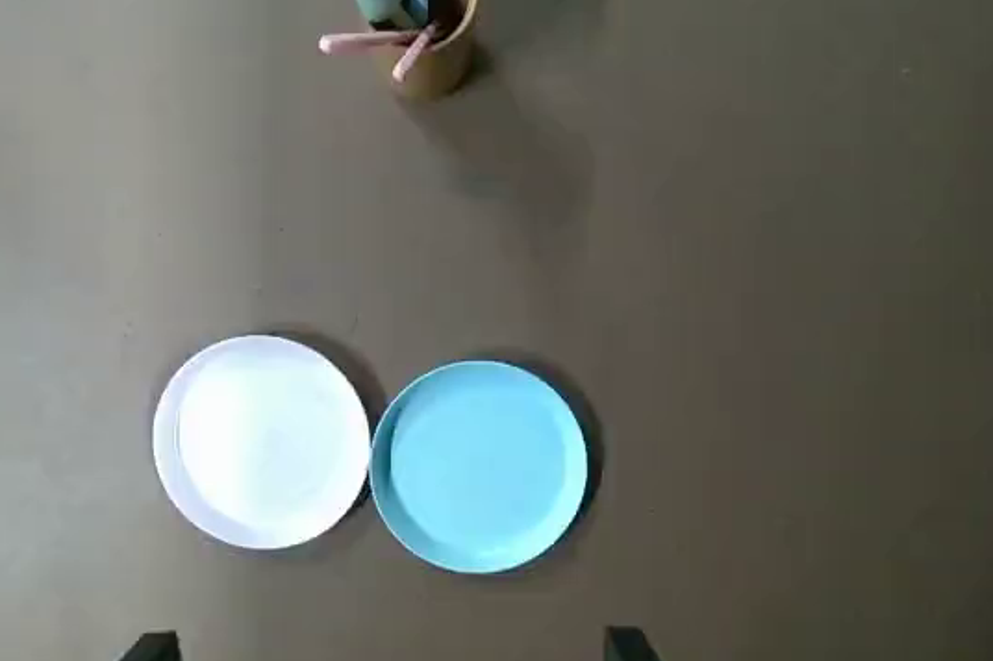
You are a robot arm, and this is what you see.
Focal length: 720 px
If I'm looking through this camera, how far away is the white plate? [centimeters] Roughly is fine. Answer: about 62 cm
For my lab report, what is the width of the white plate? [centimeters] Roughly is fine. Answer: about 18 cm
